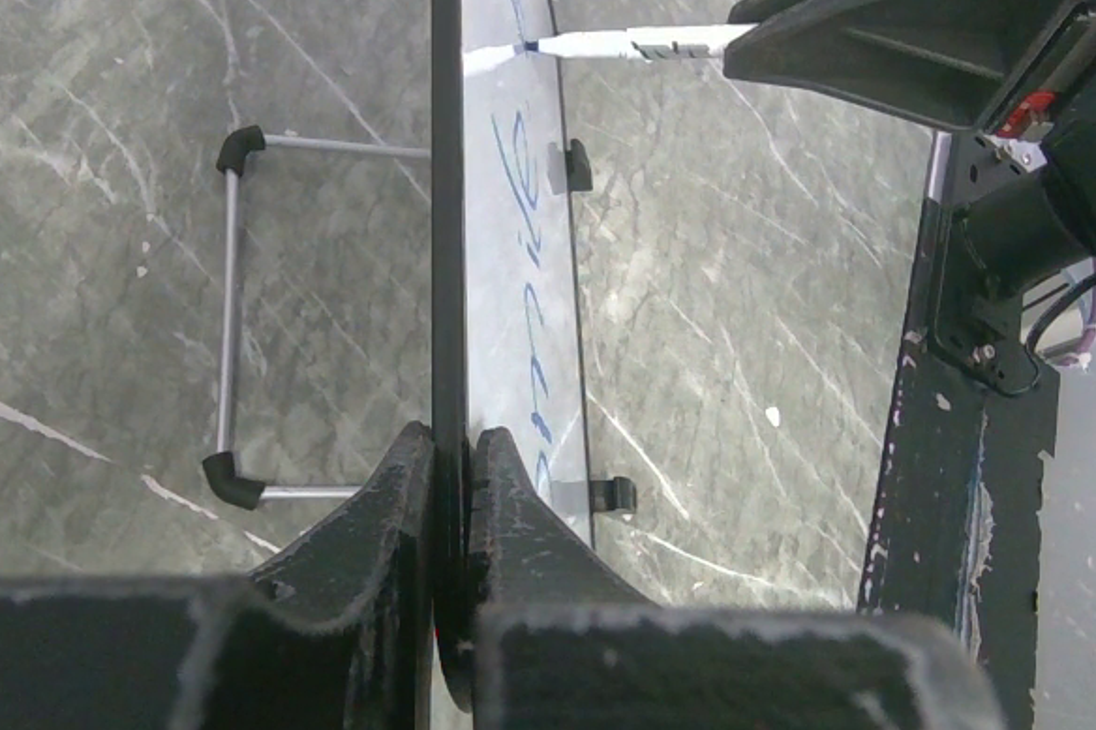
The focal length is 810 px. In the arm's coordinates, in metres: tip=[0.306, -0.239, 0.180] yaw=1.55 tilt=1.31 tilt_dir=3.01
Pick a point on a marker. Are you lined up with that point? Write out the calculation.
Marker: at (646, 44)
Where the gripper would land, going straight down: (299, 566)
Gap right in the image ≈ 0.071 m
Gap up in the image ≈ 0.153 m
Image right, in the arm's axes = (cos(yaw), sin(yaw)) = (cos(1.55), sin(1.55)) = (0.021, 1.000)
Image up, in the arm's axes = (-sin(yaw), cos(yaw)) = (-1.000, 0.021)
Move = gap right × image right + gap up × image up = 0.071 × (0.021, 1.000) + 0.153 × (-1.000, 0.021) = (-0.152, 0.074) m
Target = tip + move = (0.306, -0.239) + (-0.152, 0.074) = (0.154, -0.165) m
Length of the move = √((-0.152)² + 0.074²) = 0.169 m
Lined up (within 0.02 m)? 0.169 ≥ 0.02, so no
